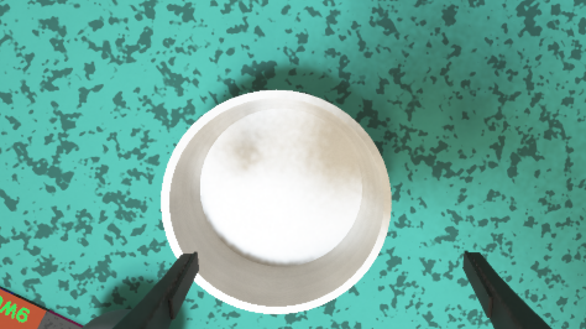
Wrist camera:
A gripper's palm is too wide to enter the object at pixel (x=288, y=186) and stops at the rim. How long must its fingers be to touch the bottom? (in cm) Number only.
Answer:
2.9
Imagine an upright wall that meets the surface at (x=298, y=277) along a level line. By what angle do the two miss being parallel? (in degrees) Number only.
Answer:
15
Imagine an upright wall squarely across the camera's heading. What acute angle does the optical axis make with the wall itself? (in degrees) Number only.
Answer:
9
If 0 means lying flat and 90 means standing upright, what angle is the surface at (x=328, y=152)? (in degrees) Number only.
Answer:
0
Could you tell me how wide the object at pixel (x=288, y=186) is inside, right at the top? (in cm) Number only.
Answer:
8.0
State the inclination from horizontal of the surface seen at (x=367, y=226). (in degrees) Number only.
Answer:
80
